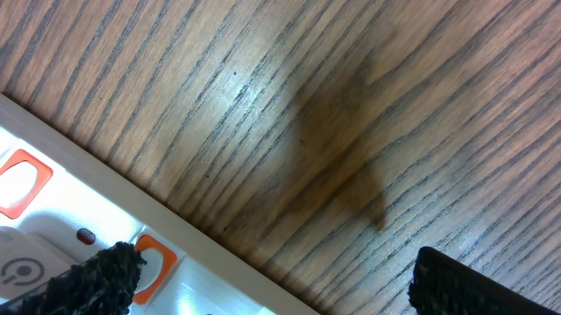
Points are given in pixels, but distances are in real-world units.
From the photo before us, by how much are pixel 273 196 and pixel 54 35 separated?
106 mm

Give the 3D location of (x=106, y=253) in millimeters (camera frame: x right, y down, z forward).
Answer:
(-50, 28, 81)

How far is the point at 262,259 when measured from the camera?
0.12 m

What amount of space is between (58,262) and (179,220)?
0.04 metres

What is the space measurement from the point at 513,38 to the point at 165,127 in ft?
0.42

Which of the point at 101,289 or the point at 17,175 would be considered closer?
the point at 101,289

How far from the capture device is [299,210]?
116mm

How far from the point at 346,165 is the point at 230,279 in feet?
0.20

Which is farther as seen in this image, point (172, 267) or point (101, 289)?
point (172, 267)

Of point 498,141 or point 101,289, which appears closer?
point 101,289

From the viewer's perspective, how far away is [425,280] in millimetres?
89

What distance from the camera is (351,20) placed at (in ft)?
0.33

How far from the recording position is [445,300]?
8.0 centimetres

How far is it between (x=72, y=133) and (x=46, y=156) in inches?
0.74

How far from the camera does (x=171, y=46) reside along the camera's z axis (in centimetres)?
10.7

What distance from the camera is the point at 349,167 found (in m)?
0.11

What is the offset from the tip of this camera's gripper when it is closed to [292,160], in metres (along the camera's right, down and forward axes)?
(0.006, -0.033, 0.017)

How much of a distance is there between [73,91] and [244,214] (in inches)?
3.37

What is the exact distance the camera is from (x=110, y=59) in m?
0.11

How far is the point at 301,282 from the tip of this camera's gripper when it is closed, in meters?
0.04

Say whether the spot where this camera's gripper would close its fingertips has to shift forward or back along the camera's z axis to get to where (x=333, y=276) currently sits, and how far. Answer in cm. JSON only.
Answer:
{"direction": "forward", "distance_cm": 2.6}

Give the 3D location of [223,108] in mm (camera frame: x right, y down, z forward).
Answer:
(-21, -19, 110)

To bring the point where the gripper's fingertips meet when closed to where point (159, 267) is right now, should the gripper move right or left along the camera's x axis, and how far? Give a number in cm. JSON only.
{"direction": "left", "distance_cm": 4.3}

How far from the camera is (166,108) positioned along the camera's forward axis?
112 millimetres

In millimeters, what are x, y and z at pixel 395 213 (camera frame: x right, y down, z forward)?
(47, 23, 113)
